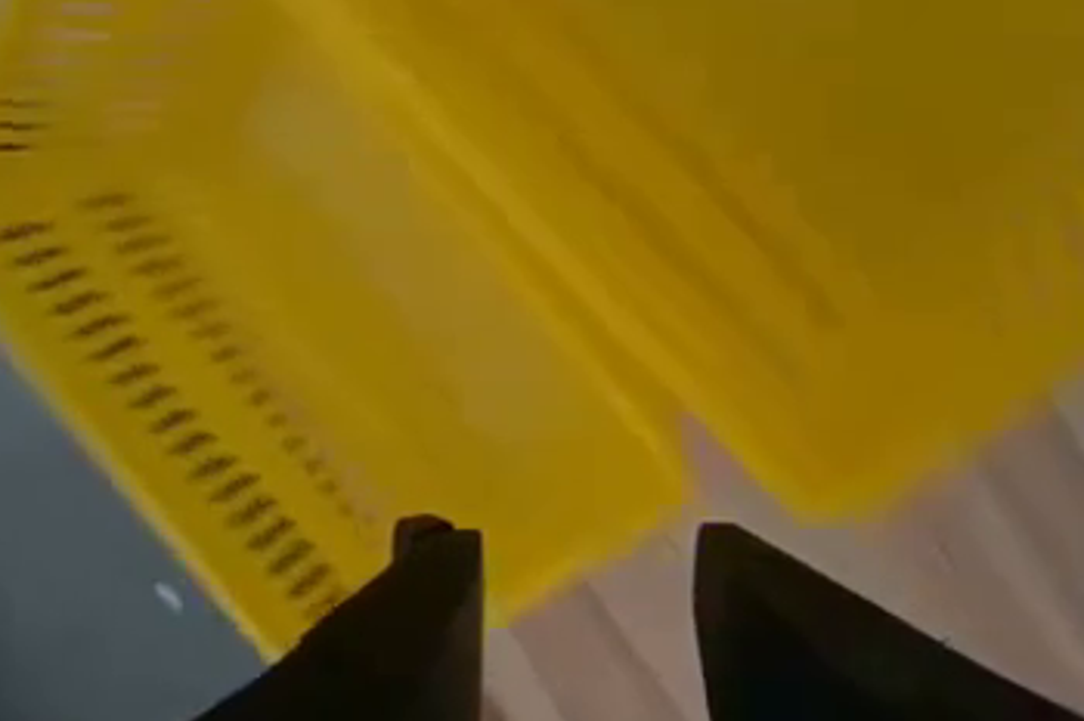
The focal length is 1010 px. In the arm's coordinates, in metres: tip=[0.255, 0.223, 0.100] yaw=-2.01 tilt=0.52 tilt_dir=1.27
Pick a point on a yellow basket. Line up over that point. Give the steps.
Yellow basket: pixel (305, 348)
Spot straight below the gripper: (749, 412)
Error right in the picture ≈ -0.125 m
Error up in the picture ≈ -0.026 m, ignoring height (the point only appears above the landing spot because of the viewpoint)
Picture right, in the arm's axes = (cos(yaw), sin(yaw)) = (cos(-2.01), sin(-2.01)) = (-0.425, -0.905)
Picture up, in the arm's axes = (-sin(yaw), cos(yaw)) = (0.905, -0.425)
Move = error right * picture right + error up * picture up = -0.125 * (-0.425, -0.905) + (-0.026) * (0.905, -0.425) = (0.030, 0.124) m
New position = tip + move = (0.255, 0.223) + (0.030, 0.124) = (0.285, 0.347) m
Length of the move = sqrt(0.030^2 + 0.124^2) = 0.128 m
Lined up to begin with (within 0.02 m)? 0.128 >= 0.02, so no
